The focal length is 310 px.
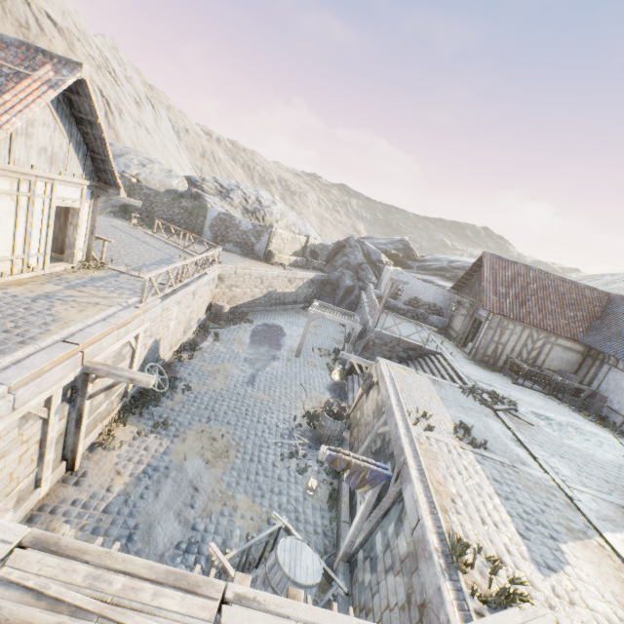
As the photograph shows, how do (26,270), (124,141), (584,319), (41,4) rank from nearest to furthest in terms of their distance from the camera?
(26,270)
(584,319)
(124,141)
(41,4)

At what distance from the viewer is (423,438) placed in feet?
26.2

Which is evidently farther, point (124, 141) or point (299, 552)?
point (124, 141)

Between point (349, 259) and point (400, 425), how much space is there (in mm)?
25730

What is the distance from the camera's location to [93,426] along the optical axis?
862cm

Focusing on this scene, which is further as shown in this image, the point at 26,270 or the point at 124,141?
the point at 124,141

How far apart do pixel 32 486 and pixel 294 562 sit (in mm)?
5781

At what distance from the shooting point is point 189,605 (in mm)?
3064

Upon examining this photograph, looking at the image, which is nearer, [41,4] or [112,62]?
[41,4]

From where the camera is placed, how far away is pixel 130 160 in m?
28.6

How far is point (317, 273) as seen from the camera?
3083cm

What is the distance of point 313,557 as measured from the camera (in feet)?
18.9

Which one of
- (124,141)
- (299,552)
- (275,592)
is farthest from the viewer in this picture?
(124,141)

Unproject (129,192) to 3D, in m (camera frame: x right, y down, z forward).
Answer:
(-15.16, -9.91, 25.88)

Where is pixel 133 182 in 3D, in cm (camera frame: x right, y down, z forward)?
(-1476, -1066, 2573)

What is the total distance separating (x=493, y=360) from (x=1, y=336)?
786 inches

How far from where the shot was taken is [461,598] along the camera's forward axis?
13.9ft

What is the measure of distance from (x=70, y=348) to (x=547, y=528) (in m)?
10.4

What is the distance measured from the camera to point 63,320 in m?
7.79

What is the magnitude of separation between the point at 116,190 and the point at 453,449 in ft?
45.1

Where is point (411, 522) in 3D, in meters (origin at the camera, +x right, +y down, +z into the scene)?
(1.80, 3.78, 5.61)

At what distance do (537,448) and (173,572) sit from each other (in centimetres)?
1063

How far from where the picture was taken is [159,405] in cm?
1090
